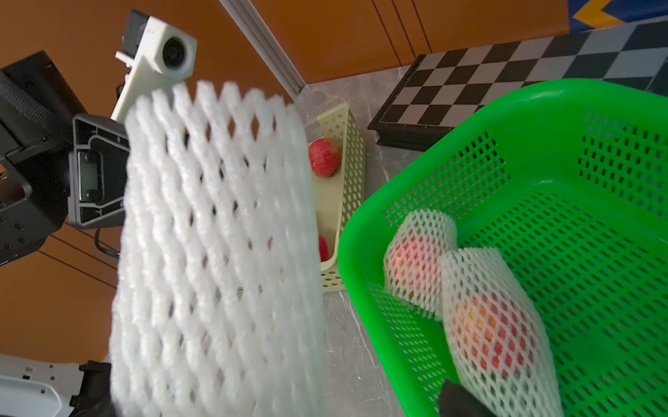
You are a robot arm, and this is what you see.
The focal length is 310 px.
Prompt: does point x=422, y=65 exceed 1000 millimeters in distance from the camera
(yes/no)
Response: no

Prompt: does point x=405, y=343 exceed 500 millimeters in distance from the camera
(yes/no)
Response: no

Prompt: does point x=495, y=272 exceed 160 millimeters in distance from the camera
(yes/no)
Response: yes

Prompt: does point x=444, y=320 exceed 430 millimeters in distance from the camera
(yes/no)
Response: no

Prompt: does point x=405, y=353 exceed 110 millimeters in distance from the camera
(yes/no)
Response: yes

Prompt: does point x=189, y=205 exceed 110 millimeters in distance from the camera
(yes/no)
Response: no

